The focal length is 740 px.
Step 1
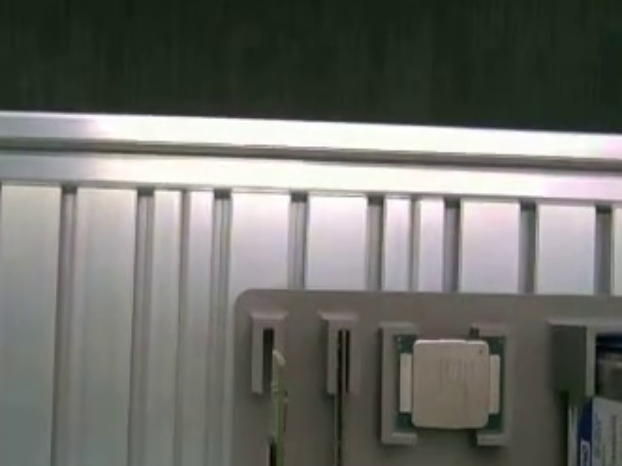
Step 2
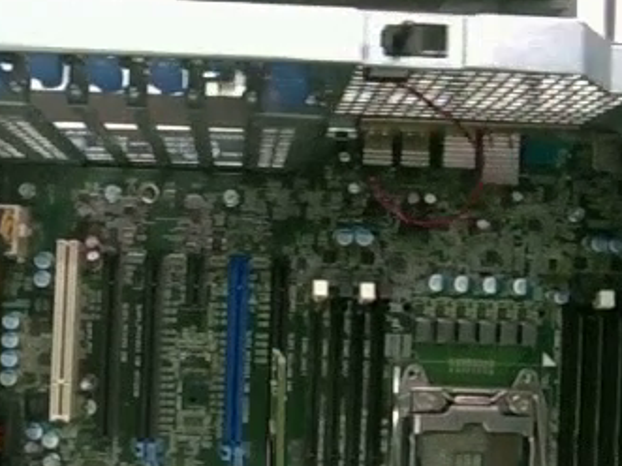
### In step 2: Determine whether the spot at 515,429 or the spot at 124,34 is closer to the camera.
The spot at 124,34

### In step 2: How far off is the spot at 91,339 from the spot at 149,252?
51 millimetres

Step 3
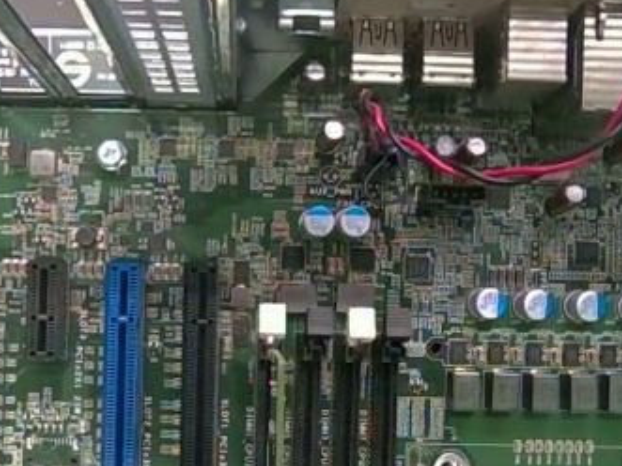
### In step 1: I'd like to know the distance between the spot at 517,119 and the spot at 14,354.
1076 millimetres

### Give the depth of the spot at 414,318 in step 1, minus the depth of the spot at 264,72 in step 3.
176 millimetres

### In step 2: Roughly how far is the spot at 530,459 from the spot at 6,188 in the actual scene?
289 millimetres

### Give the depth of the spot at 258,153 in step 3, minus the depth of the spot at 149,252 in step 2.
-156 millimetres

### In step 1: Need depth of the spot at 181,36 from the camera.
1244 millimetres

